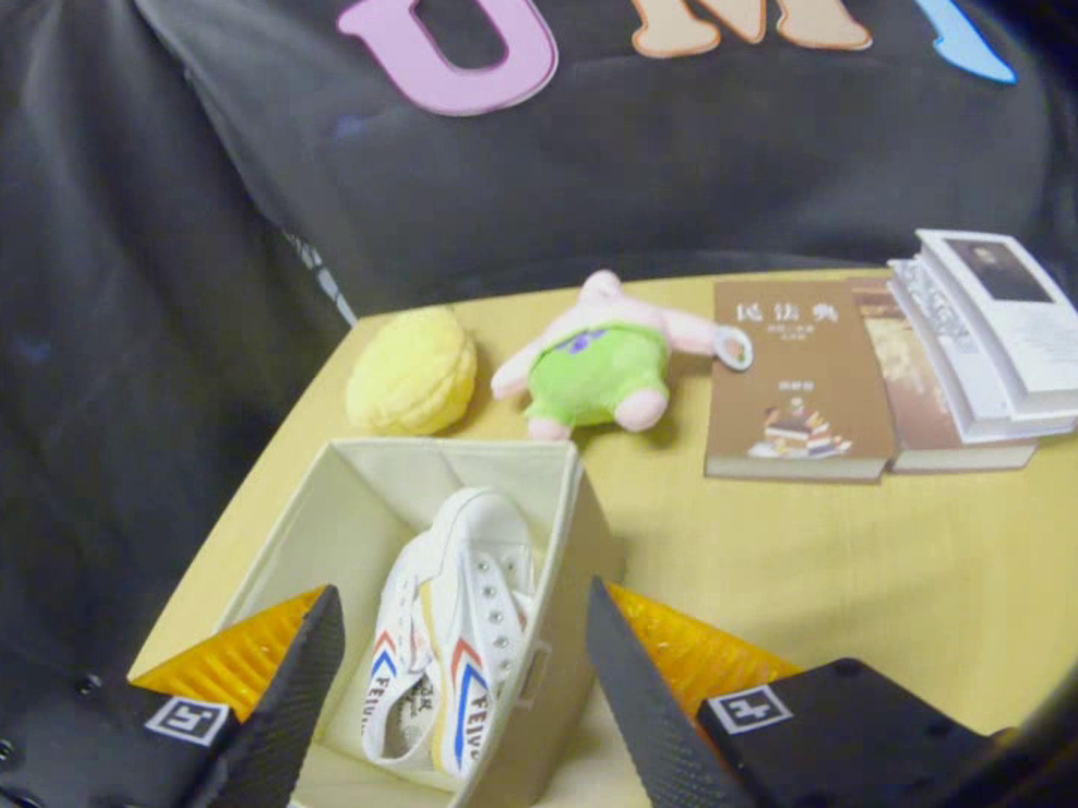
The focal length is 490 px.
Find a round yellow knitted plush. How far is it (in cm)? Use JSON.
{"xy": [412, 371], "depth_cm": 53.2}
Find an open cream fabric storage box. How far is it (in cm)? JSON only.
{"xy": [360, 517], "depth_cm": 37.3}
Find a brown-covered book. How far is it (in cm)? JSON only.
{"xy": [798, 383], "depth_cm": 37.3}
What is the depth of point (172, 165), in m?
0.674
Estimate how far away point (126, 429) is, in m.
0.624
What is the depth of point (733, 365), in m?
0.411
